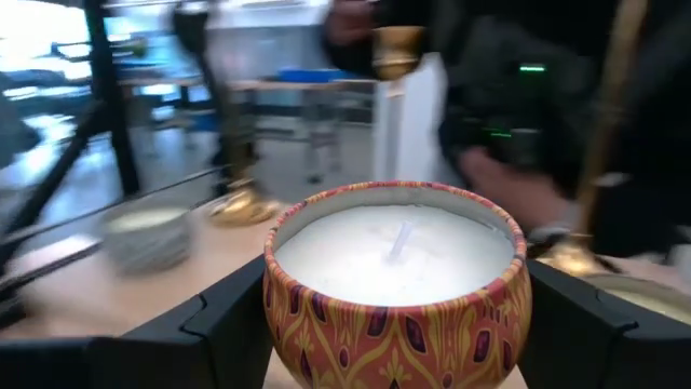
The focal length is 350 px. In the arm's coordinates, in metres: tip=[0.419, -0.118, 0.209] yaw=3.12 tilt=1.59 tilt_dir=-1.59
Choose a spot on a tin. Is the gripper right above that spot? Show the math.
Tin: pixel (398, 291)
Going straight down, the gripper lands at: (380, 258)
Offset right in the image ≈ 0.002 m
Offset up in the image ≈ -0.032 m
Image right, in the arm's axes = (cos(yaw), sin(yaw)) = (cos(3.12), sin(3.12)) = (-1.000, 0.022)
Image up, in the arm's axes = (-sin(yaw), cos(yaw)) = (-0.022, -1.000)
Move = offset right · image right + offset up · image up = 0.002 · (-1.000, 0.022) + (-0.032) · (-0.022, -1.000) = (-0.001, 0.032) m
Goal = tip + move = (0.419, -0.118) + (-0.001, 0.032) = (0.418, -0.086) m
Length of the move = √((-0.001)² + 0.032²) = 0.032 m
Lined up (within 0.02 m)? 0.032 ≥ 0.02, so no
